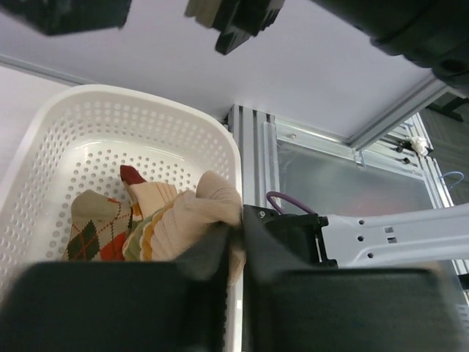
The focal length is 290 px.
### If paint floods the photo upward from the bottom, does the aluminium rail at column 253, row 154 stay clear of it longer than the tan sock at column 209, row 209?
A) no B) yes
B

### If the gripper must move toward the striped sock at column 149, row 202, should it shift left or right in this view?
A) left B) right
A

### Assuming grippers parked at each side edge of the image and the closer one picks things up, will the left gripper pick up the striped sock at column 149, row 202?
A) no B) yes
B

### Would the striped sock at column 149, row 202 need a longer hook than the aluminium rail at column 253, row 154 to pull it in to the camera?
A) yes B) no
B

### If this photo were flipped left-to-right, would the aluminium rail at column 253, row 154 appear to the left or right of the argyle sock at column 91, row 235?
A) right B) left
B

### If a gripper meant to grasp the leftmost of the argyle sock at column 91, row 235 or the tan sock at column 209, row 209 in the image slipped onto the other one, which did it end up grasping?
A) the tan sock B) the argyle sock
A

